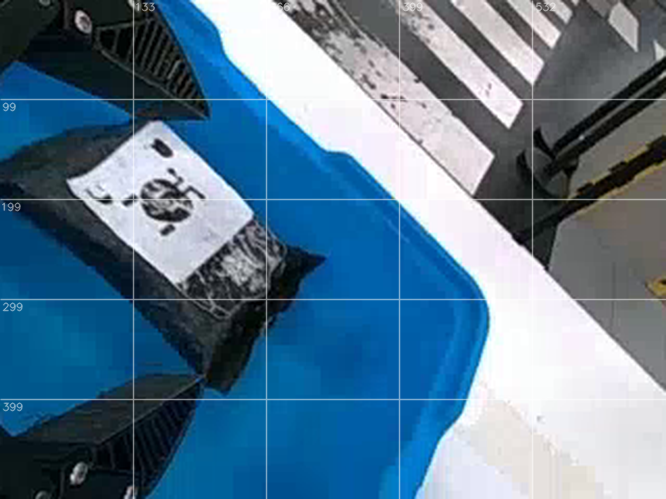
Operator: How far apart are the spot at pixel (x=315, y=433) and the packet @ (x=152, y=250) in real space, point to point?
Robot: About 11.9 cm
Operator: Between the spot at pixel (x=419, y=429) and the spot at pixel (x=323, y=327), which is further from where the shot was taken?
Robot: The spot at pixel (x=323, y=327)
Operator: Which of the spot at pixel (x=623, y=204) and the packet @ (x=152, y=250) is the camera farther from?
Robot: The spot at pixel (x=623, y=204)
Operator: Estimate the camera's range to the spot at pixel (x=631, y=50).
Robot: About 501.9 cm
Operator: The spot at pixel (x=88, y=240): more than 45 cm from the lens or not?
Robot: Nope
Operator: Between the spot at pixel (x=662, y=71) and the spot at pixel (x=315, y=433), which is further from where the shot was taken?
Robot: The spot at pixel (x=662, y=71)
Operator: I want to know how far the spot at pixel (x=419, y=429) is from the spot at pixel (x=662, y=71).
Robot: About 237.5 cm
